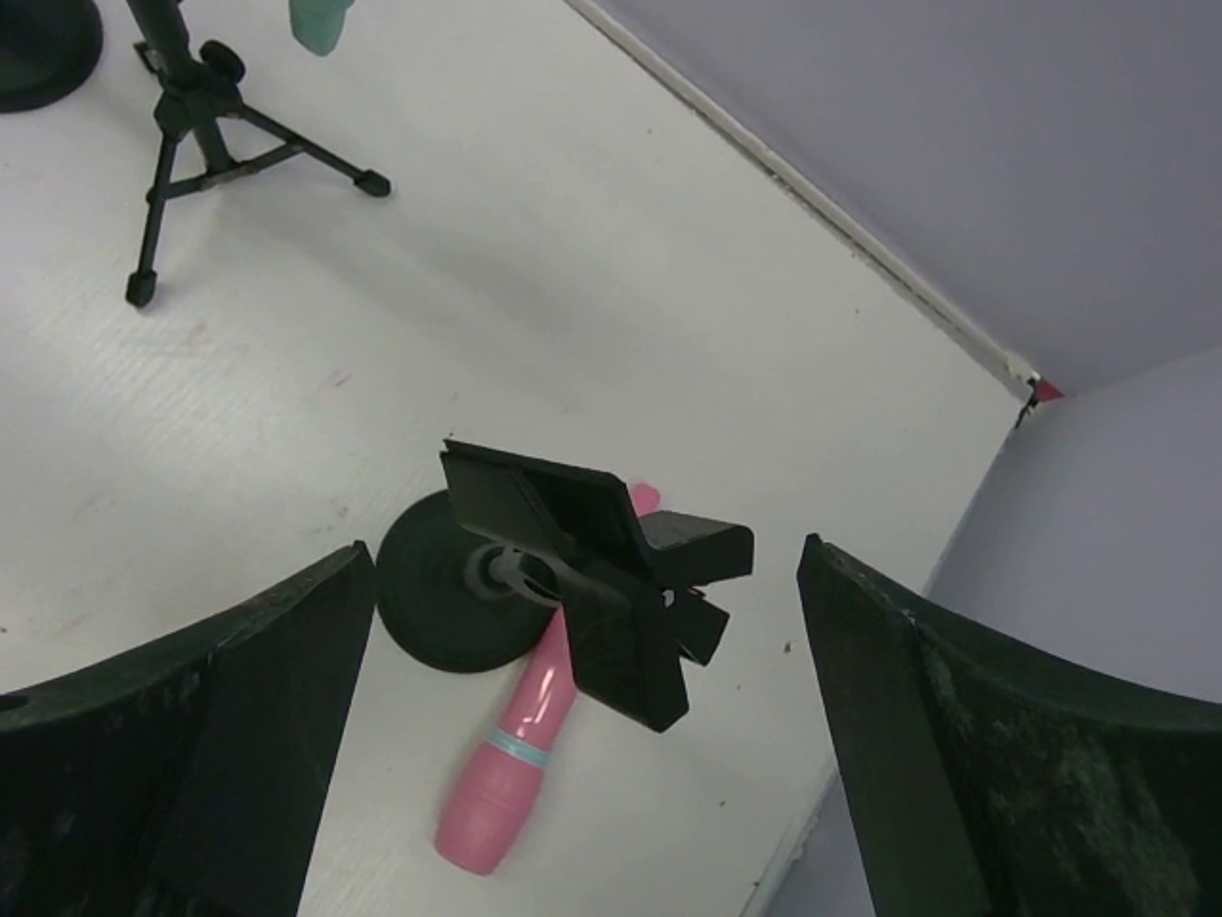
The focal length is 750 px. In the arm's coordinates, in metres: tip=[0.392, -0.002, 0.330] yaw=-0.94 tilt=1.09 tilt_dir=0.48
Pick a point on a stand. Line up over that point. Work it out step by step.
Stand: pixel (201, 94)
Where the gripper would land: (585, 561)
Offset right in the picture: about -0.139 m
Offset up in the picture: about 0.240 m
Picture right, in the arm's axes = (cos(yaw), sin(yaw)) = (cos(-0.94), sin(-0.94)) = (0.590, -0.808)
Picture up, in the arm's axes = (-sin(yaw), cos(yaw)) = (0.808, 0.590)
Move = offset right * picture right + offset up * picture up = -0.139 * (0.590, -0.808) + 0.240 * (0.808, 0.590) = (0.112, 0.254) m
Target = tip + move = (0.392, -0.002) + (0.112, 0.254) = (0.504, 0.252) m
Distance to move = sqrt(0.112^2 + 0.254^2) = 0.278 m
Lined up already (within 0.02 m)? 0.278 >= 0.02, so no
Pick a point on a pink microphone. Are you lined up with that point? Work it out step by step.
Pink microphone: pixel (489, 803)
Where the gripper would land: (585, 561)
Offset right in the picture: about 0.015 m (measured parallel to the ground, though from here the point appears left of the landing spot)
Offset up in the picture: about -0.108 m
Picture right, in the arm's axes = (cos(yaw), sin(yaw)) = (cos(-0.94), sin(-0.94)) = (0.590, -0.808)
Picture up, in the arm's axes = (-sin(yaw), cos(yaw)) = (0.808, 0.590)
Move = offset right * picture right + offset up * picture up = 0.015 * (0.590, -0.808) + (-0.108) * (0.808, 0.590) = (-0.078, -0.076) m
Target = tip + move = (0.392, -0.002) + (-0.078, -0.076) = (0.314, -0.078) m
Distance to move = sqrt((-0.078)^2 + (-0.076)^2) = 0.109 m
Lined up (within 0.02 m)? 0.109 >= 0.02, so no
